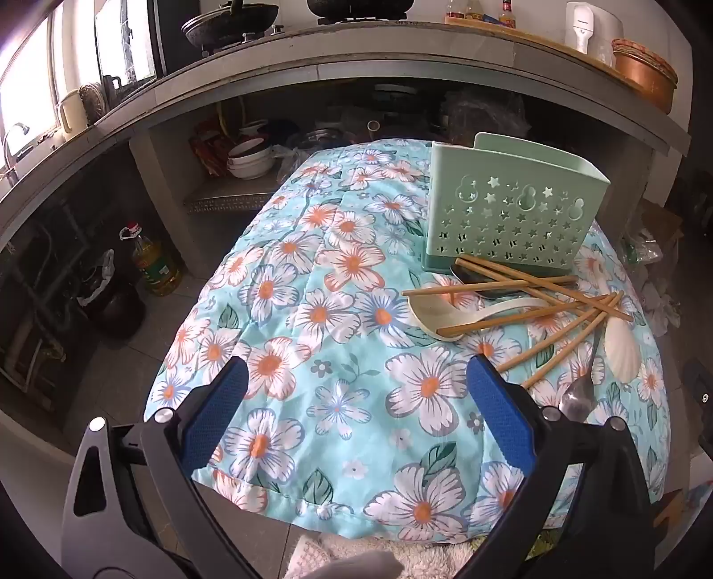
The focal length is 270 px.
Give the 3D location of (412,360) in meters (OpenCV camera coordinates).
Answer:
(0.041, 0.058, 0.199)

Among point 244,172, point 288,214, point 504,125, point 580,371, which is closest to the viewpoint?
point 580,371

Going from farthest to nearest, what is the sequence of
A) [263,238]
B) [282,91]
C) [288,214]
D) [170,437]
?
[282,91] > [288,214] > [263,238] > [170,437]

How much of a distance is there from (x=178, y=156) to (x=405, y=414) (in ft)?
3.15

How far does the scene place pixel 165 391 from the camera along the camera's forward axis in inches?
7.61

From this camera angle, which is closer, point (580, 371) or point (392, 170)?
point (580, 371)

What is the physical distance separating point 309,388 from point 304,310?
7.1 centimetres

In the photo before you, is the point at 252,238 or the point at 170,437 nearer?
the point at 170,437

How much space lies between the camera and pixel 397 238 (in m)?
0.29

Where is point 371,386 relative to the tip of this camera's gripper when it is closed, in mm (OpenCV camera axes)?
(10, 40, 58)

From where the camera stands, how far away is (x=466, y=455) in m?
0.15

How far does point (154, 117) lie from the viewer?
0.47m

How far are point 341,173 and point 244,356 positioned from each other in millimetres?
311

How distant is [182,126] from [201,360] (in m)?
0.87

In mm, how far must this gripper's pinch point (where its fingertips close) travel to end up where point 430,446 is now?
95

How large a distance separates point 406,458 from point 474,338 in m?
0.11

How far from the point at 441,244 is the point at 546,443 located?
21.2cm

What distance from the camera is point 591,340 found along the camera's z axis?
7.38 inches

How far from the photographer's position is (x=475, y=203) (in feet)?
0.68

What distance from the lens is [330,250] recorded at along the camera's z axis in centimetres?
27.4

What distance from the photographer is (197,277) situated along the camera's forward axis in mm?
1014

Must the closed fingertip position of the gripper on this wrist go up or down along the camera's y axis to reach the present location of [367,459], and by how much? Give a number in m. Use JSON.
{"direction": "down", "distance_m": 0.084}

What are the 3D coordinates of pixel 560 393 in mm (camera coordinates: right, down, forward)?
(163, 89, 163)

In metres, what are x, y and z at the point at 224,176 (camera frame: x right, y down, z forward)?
(-0.471, -0.377, 0.828)

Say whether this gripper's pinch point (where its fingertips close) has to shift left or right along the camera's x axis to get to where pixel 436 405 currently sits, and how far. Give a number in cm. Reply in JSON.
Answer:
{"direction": "right", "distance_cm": 5.6}

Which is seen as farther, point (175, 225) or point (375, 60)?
point (175, 225)

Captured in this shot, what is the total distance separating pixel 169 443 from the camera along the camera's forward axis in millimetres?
52
